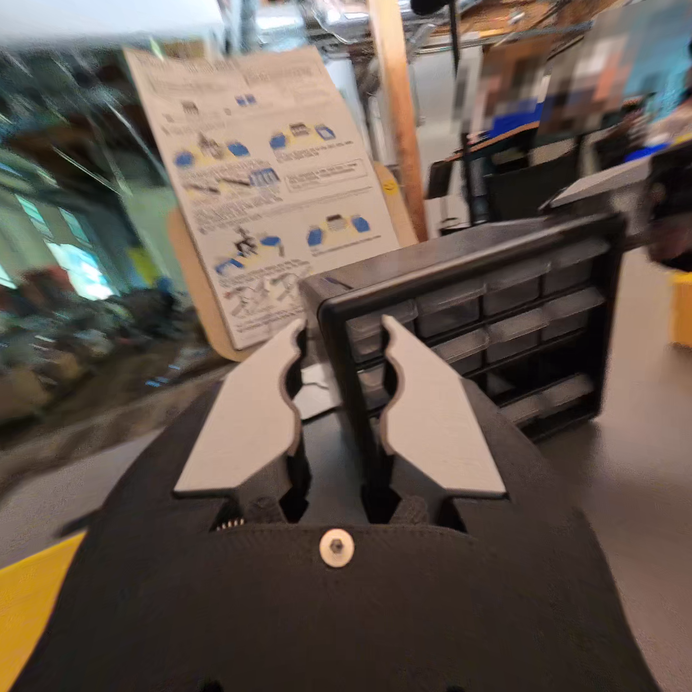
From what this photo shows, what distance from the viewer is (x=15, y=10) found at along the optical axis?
1.676 m

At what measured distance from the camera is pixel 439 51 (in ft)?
13.592

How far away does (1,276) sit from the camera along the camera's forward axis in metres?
3.866

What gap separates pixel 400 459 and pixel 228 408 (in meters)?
0.050

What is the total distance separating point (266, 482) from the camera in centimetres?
6.8

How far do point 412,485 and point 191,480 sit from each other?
0.050 meters

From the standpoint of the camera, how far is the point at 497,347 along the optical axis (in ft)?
0.850

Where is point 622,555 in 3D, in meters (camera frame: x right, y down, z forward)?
(0.198, 0.150, 0.208)

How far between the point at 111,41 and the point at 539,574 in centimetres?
314.9

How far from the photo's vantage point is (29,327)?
3021 millimetres

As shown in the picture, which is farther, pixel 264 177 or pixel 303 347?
pixel 264 177

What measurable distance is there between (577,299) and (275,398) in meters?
0.292

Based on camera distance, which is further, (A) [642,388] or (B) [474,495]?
(A) [642,388]

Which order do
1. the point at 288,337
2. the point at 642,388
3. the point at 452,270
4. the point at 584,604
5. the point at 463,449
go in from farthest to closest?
the point at 642,388, the point at 452,270, the point at 288,337, the point at 463,449, the point at 584,604

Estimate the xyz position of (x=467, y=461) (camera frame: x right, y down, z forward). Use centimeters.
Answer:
(2.9, 2.7, 6.8)

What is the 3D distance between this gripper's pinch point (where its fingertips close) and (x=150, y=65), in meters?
0.524

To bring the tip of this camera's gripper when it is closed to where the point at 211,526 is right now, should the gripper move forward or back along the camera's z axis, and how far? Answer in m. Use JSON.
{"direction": "back", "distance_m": 0.096}

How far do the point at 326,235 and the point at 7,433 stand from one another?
12.872 ft

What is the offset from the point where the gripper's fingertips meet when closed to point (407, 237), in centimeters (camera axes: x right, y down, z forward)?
(9.9, -15.9, 31.0)

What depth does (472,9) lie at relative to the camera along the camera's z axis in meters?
3.793

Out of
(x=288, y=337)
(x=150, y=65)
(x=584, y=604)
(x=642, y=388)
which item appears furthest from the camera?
(x=150, y=65)

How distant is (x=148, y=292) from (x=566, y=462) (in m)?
5.485

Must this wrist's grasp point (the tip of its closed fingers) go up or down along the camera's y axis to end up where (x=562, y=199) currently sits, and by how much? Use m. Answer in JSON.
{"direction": "up", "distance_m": 0.115}

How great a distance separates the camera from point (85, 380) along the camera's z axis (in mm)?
3605

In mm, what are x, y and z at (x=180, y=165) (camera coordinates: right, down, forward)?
(-221, -239, 386)

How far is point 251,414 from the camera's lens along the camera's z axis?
8.1 cm

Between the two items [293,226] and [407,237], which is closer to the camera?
[293,226]
